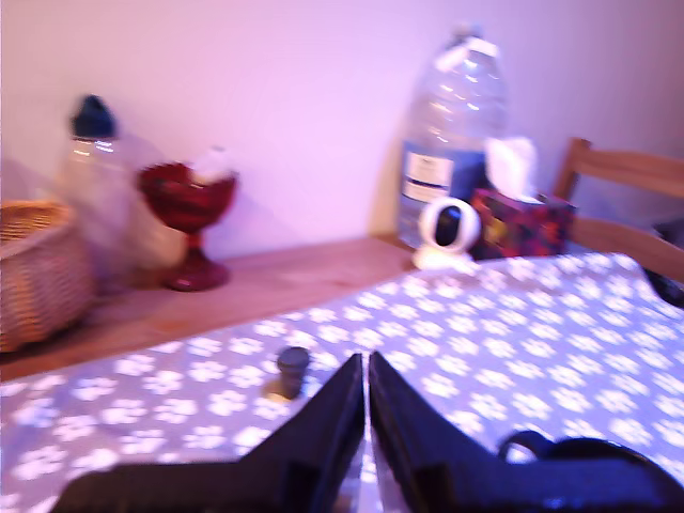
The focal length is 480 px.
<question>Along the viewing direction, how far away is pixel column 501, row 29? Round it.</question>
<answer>Roughly 79 cm</answer>
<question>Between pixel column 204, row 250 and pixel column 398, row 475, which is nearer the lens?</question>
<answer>Pixel column 398, row 475</answer>
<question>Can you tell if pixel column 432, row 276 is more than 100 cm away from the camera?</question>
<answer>No</answer>
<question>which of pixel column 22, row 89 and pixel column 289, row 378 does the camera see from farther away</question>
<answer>Pixel column 22, row 89</answer>
